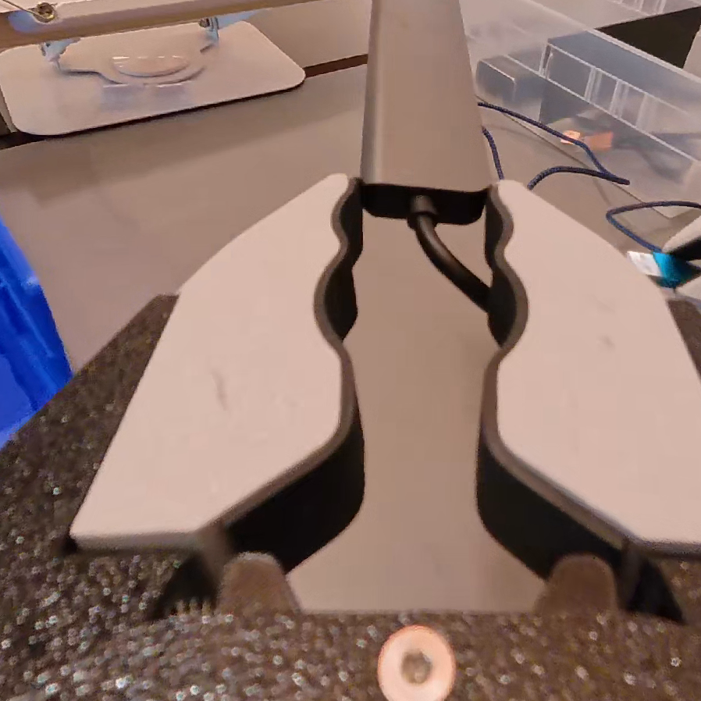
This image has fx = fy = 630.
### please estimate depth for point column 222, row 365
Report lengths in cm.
9 cm.

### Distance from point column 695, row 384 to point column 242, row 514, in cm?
6 cm.

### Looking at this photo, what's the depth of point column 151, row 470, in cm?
7 cm.

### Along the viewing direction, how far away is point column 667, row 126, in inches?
14 in.

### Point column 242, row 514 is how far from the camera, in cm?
7 cm.

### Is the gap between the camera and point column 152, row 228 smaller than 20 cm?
No.

